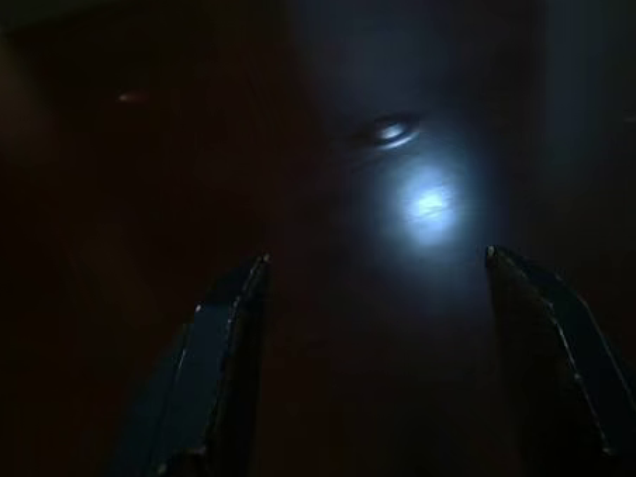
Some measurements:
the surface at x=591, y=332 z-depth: 3 inches
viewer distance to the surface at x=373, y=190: 11 inches
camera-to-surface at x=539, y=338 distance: 3 inches
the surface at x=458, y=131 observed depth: 11 inches
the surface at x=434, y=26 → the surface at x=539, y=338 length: 14 inches
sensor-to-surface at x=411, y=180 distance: 11 inches
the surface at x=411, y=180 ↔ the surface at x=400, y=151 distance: 1 inch
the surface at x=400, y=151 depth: 11 inches
